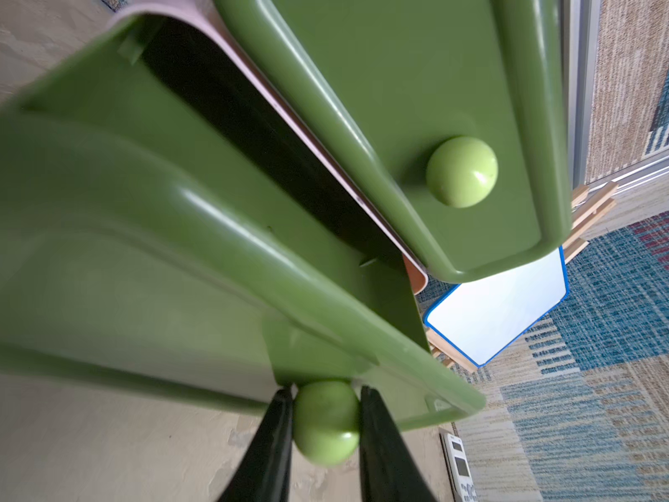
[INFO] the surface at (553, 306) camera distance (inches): 21
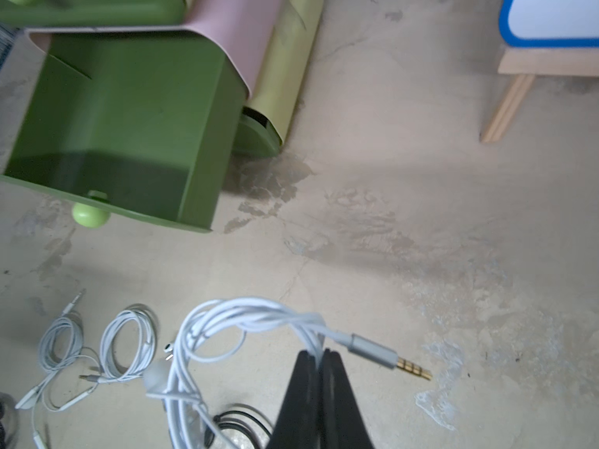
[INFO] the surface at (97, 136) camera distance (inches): 11
